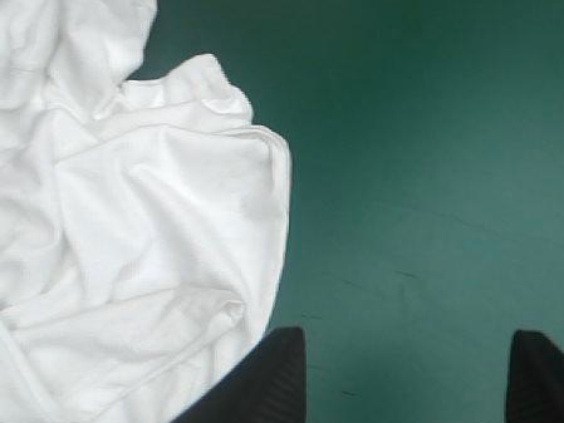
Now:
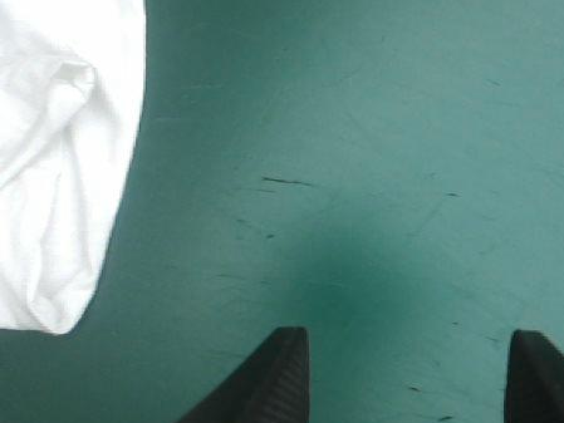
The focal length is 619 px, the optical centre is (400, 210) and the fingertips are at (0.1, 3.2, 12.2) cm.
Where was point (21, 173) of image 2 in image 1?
[175, 366]
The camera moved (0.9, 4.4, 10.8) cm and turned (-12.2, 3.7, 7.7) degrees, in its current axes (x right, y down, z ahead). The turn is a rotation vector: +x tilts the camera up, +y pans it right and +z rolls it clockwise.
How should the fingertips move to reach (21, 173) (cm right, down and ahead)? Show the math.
In image 1: (175, 366)
Lens distortion: small
With the camera's turn undone = (175, 366) rotated by (12.2, -3.7, -7.7) degrees = (152, 264)
Disparity in x = 152 − 21 = 131 px
Pixels from centre = 152 − 400 = -248 px
Depth = (focal length × move right − pixels from centre × move ahead) / disparity = (619 × 0.9 − (-248) × 10.8) / 131 = (557.1 − (-2678.4)) / 131 = 3235.5 / 131 = 24.7 cm
Right of the camera ≈ -14.9 cm
Down from the camera ≈ -1.5 cm
Offset = (right, down, depth) − fingertips = (-14.9, -1.5, 24.7) − (0.1, 3.2, 12.2) = (-15.0, -4.7, 12.5) cm
If I closed now, would that point be between the fingertips? no
